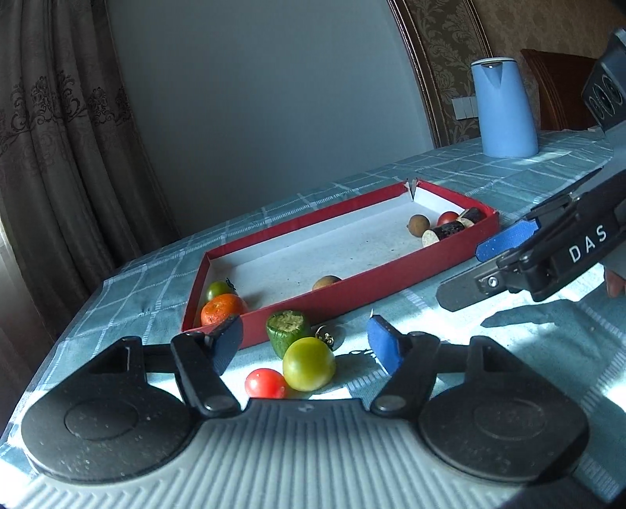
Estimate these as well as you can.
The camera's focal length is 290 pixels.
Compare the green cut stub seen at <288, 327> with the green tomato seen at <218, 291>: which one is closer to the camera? the green cut stub
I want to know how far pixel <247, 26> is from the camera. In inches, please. 38.6 in
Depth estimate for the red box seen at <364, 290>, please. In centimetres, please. 23.1 cm
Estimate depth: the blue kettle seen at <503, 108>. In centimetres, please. 47.2 cm
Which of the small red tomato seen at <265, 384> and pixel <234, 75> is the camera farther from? pixel <234, 75>
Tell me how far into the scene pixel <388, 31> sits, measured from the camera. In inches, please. 37.1 in
